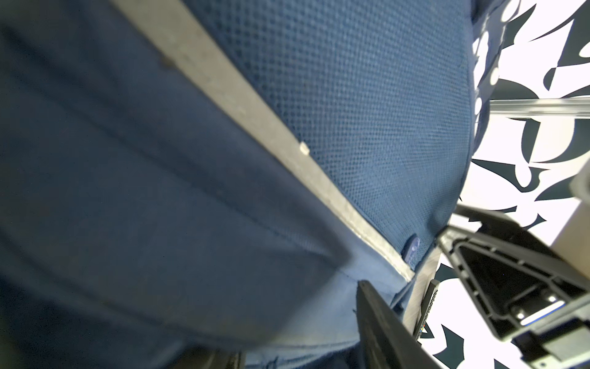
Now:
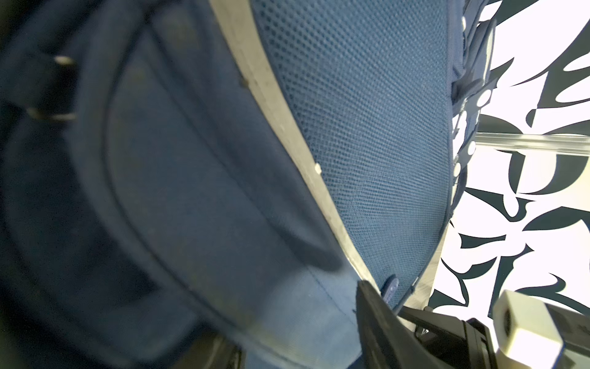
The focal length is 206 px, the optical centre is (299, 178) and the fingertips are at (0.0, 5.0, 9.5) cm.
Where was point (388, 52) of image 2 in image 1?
out of view
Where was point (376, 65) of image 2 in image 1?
out of view
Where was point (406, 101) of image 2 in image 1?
out of view
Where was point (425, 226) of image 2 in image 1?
[444, 178]
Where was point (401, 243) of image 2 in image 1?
[418, 201]
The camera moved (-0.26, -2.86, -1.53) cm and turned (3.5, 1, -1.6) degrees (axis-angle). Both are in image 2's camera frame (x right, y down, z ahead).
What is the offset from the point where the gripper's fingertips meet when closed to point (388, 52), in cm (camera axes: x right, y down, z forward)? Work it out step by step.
In image 1: out of view, so can't triangulate
Depth by eye ≈ 8.0 cm
Right of the camera ≈ 3.4 cm
Down from the camera ≈ -4.6 cm
Offset = (right, down, depth) − fingertips = (3.4, -4.6, 8.0) − (0.0, 5.0, 9.5) = (3.4, -9.6, -1.5) cm
Is that point where the fingertips would close? no
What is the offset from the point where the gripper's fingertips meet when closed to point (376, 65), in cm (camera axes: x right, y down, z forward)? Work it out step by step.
In image 1: out of view, so can't triangulate
Depth by eye ≈ 7.7 cm
Right of the camera ≈ 2.9 cm
Down from the camera ≈ -4.0 cm
Offset = (right, down, depth) − fingertips = (2.9, -4.0, 7.7) − (0.0, 5.0, 9.5) = (2.9, -9.0, -1.8) cm
Is that point where the fingertips would close? no
